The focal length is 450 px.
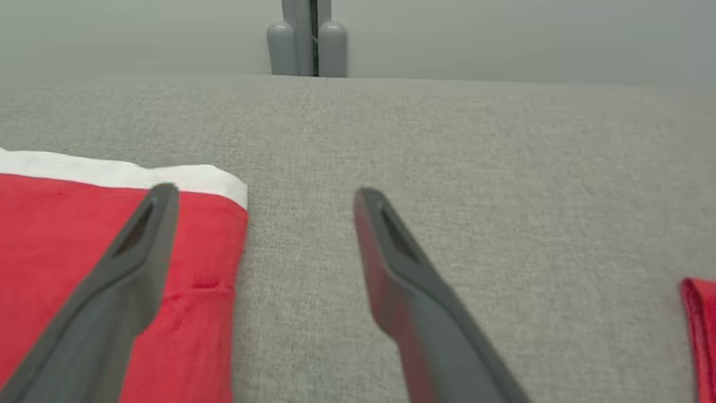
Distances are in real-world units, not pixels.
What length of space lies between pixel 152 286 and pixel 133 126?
0.26 meters

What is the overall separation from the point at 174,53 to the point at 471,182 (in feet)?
1.74

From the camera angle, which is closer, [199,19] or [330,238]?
[330,238]

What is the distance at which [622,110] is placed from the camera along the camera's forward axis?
323 millimetres

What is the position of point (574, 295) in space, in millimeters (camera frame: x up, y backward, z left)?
(-43, -230, -98)

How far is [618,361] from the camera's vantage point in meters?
0.21

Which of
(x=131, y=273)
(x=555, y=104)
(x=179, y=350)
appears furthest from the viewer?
(x=555, y=104)

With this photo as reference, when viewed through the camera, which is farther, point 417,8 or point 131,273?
point 417,8

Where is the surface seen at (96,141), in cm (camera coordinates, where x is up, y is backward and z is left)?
(4.1, -28.2, 18.0)

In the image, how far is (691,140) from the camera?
0.30m

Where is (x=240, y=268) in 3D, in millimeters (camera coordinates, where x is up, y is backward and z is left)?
(-34, -225, 60)

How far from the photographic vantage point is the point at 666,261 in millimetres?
245

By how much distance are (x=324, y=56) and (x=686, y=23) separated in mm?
417

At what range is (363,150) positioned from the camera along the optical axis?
11.19 inches

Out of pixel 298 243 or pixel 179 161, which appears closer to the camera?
pixel 298 243

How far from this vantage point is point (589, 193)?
10.62 inches

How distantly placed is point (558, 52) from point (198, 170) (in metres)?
0.53

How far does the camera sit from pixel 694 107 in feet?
1.08

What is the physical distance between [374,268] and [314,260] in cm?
14.4

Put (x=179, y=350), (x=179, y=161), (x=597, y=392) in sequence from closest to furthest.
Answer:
(x=179, y=350) → (x=597, y=392) → (x=179, y=161)

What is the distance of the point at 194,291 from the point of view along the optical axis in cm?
18.1

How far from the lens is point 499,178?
275mm

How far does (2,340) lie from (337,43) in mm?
526
